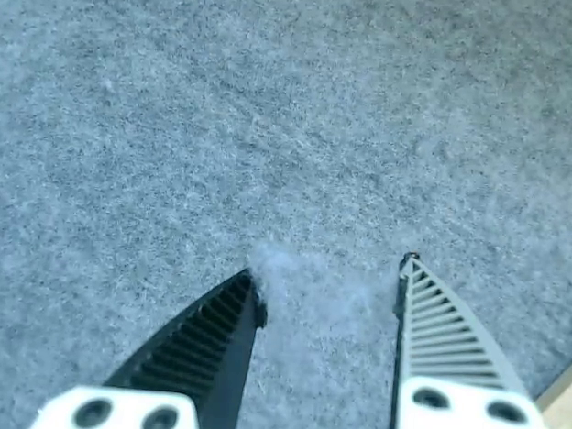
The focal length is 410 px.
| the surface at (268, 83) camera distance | 19 centimetres |
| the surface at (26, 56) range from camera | 18 centimetres |
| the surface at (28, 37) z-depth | 18 centimetres |
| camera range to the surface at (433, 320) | 10 centimetres |
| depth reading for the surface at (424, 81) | 20 centimetres |
